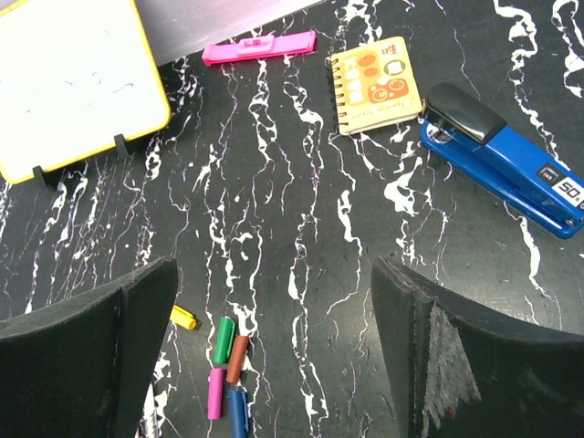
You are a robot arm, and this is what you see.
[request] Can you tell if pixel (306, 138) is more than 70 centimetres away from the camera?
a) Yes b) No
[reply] b
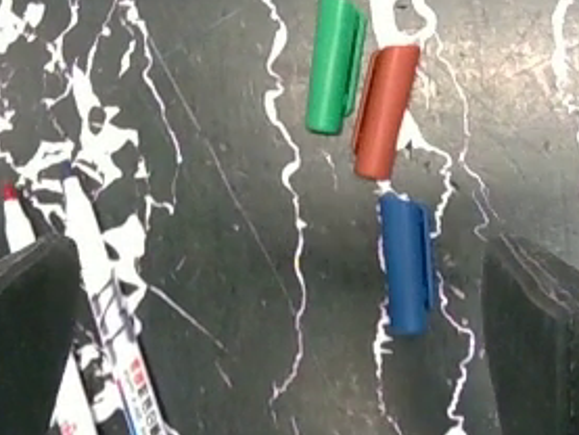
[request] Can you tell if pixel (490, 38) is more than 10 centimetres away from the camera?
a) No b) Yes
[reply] b
